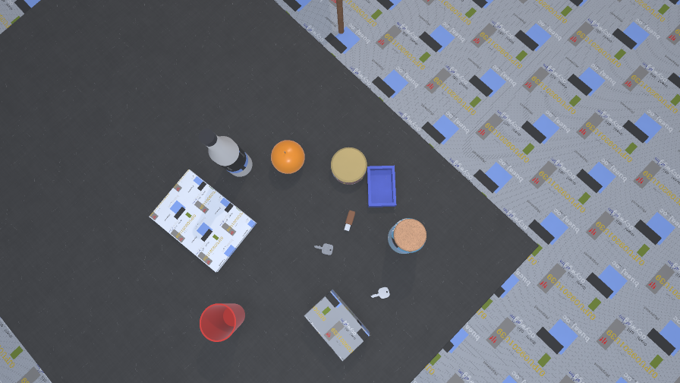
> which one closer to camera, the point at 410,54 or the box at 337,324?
box at 337,324
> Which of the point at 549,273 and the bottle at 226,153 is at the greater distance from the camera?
point at 549,273
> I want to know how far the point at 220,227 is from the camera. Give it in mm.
969
